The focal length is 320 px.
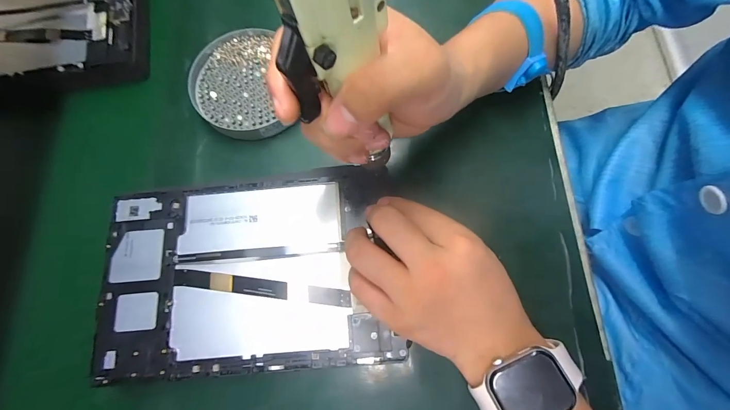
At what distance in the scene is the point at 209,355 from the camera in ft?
0.796

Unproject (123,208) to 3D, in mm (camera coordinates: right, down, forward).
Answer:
(-207, 3, 275)

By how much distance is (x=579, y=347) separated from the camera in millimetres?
254

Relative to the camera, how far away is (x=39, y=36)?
0.336 metres

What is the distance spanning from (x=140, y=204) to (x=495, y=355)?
30.3 cm

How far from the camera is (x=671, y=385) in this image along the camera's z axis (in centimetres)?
28.7

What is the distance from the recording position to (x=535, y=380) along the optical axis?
19.4 centimetres

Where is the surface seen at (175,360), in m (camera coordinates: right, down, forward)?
(-0.143, 0.117, 0.242)

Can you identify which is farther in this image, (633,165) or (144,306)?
(633,165)

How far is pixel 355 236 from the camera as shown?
218 mm

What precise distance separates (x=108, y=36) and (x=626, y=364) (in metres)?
0.607

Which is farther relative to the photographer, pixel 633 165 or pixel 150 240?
pixel 633 165

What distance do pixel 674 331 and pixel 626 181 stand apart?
14.2 centimetres

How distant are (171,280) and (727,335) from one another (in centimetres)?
44.2

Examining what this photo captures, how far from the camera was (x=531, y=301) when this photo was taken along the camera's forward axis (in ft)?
0.890

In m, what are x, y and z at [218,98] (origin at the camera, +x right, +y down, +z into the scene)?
(-0.146, -0.107, 0.321)

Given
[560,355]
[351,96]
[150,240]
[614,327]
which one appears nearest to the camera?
[351,96]

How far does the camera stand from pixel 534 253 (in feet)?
0.940

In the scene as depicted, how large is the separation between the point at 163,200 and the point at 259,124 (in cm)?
10.9

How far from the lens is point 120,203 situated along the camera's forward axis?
277 millimetres

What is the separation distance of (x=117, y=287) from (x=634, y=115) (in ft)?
1.945

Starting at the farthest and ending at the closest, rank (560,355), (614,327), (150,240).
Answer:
(614,327), (150,240), (560,355)

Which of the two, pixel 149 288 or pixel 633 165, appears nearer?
pixel 149 288
